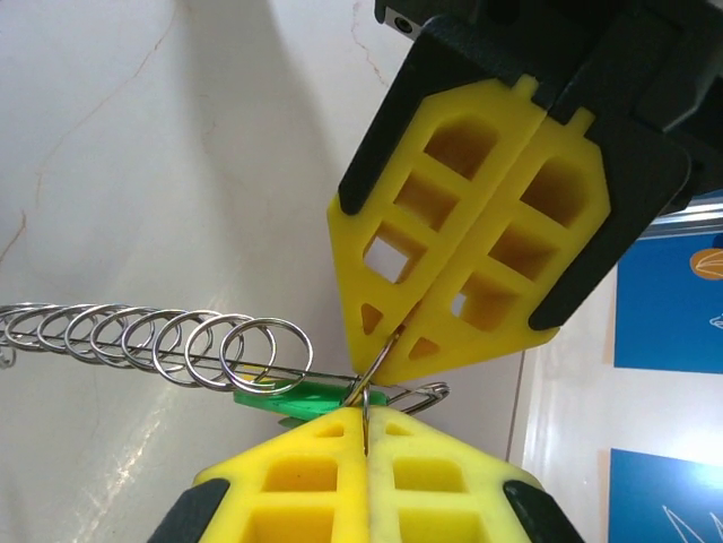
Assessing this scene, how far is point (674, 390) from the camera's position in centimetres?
61.9

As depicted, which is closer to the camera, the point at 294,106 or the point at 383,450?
the point at 383,450

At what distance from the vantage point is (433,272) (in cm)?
8.8

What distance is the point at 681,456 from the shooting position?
22.44 inches

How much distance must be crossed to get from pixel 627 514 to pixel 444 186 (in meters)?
0.67

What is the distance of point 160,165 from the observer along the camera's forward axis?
0.25m

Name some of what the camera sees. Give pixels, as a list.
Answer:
- thin silver ring (376,364)

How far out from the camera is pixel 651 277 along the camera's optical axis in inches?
28.92

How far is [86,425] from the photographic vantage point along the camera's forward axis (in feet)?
0.68

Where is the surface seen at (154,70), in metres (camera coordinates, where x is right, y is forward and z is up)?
(-0.115, 0.246, 0.112)

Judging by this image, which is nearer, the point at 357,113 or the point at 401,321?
the point at 401,321

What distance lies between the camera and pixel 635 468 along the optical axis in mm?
587

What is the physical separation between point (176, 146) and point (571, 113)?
0.23 meters

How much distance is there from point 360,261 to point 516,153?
36 mm

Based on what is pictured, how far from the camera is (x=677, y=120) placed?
77 millimetres

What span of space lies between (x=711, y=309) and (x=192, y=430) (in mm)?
743

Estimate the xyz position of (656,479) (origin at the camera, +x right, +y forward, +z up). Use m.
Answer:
(0.386, 0.569, -0.269)

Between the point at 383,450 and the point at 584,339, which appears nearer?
the point at 383,450
